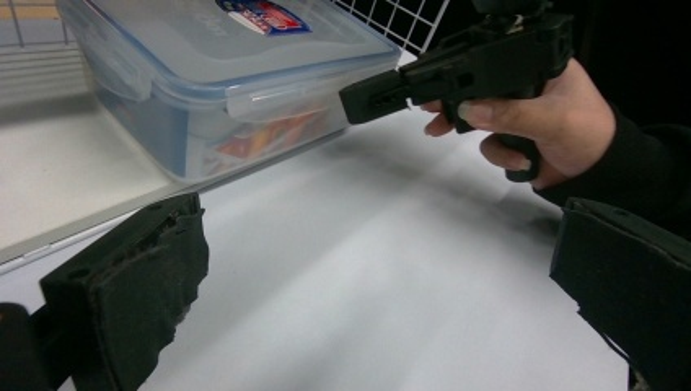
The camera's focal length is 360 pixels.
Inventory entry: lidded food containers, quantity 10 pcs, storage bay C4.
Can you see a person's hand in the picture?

Yes, a person's hand is visible at the right.

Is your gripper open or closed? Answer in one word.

Open

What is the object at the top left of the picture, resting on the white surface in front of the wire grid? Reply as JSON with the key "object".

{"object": "clear plastic storage container with a lid"}

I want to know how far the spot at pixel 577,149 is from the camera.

22.4 centimeters.

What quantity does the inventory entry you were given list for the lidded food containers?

The entry lists a quantity of 10 pcs.

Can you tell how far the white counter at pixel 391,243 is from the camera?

24.4 centimeters.

